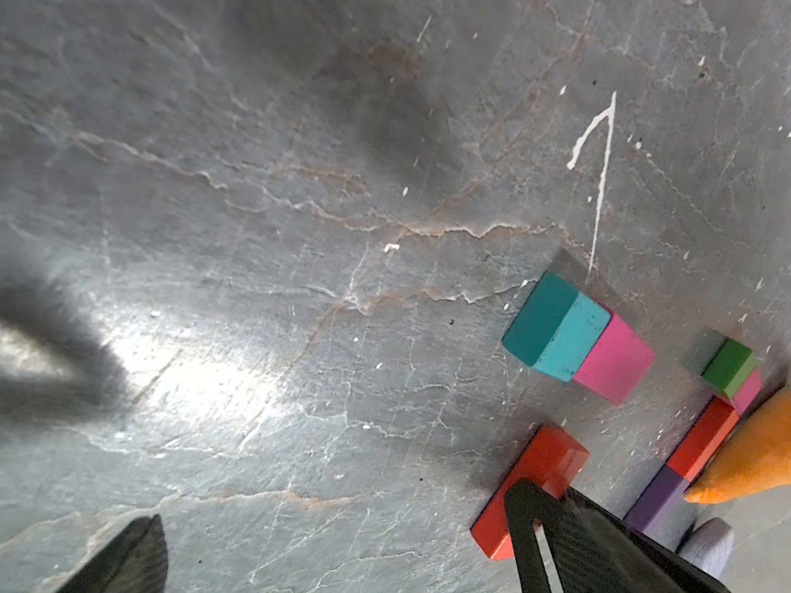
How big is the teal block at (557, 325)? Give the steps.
Real size ≈ 2.8 cm
Edges: (531, 367), (579, 292)
Size in the image = √((579 − 531)² + (367 − 292)²) = 89 px
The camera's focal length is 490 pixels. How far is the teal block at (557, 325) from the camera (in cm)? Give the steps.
Depth = focal length × real size / size in the image = 490 × 2.8 / 89 = 15.4 cm
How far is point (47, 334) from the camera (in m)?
0.090
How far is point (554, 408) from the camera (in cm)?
22.0
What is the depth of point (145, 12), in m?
0.077
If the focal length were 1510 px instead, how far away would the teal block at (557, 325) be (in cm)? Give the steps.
Depth = focal length × real size / size in the image = 1510 × 2.8 / 89 = 47.5 cm
